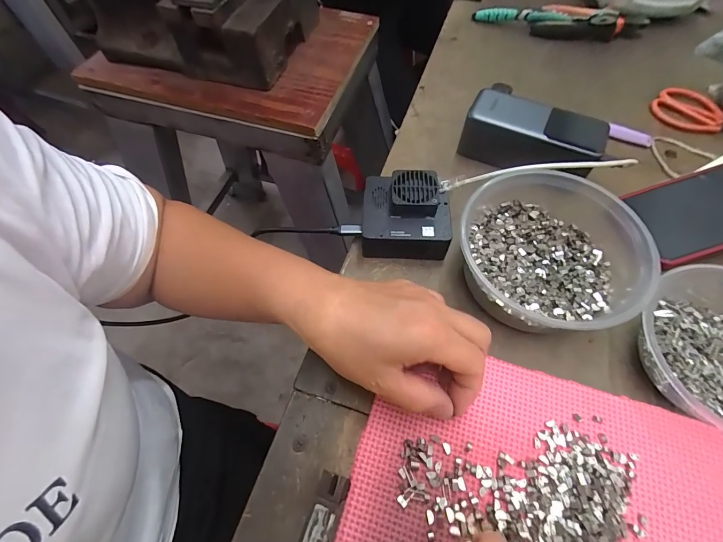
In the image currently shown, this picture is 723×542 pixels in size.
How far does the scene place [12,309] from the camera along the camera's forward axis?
173mm

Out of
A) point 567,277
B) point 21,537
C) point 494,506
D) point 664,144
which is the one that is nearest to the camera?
point 21,537

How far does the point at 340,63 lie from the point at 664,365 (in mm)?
553

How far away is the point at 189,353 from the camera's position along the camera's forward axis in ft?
3.15

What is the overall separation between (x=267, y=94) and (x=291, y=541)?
518mm

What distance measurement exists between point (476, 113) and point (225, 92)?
0.37 metres

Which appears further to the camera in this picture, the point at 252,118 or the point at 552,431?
the point at 252,118

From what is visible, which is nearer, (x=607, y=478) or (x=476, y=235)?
(x=607, y=478)

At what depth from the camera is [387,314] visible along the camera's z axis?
0.684 feet

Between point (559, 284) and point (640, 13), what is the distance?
1.602 feet

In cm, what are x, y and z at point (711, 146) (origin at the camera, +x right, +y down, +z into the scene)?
(39.1, -13.9, 38.9)

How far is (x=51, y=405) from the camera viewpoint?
18.5 cm

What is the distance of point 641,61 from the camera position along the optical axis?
47.2 cm

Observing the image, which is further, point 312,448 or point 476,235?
point 476,235

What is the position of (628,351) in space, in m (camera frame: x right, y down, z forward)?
(0.214, 0.065, 0.280)

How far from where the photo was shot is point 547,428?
0.24 m

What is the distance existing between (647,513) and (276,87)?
23.23 inches

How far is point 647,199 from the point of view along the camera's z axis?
1.134 feet

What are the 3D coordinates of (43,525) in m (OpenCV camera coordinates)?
(-0.161, 0.129, 0.176)

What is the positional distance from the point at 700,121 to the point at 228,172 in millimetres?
1089

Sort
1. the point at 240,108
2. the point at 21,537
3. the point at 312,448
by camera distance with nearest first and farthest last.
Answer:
the point at 21,537
the point at 312,448
the point at 240,108

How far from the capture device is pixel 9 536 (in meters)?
0.17

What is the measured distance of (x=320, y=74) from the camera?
0.54 m
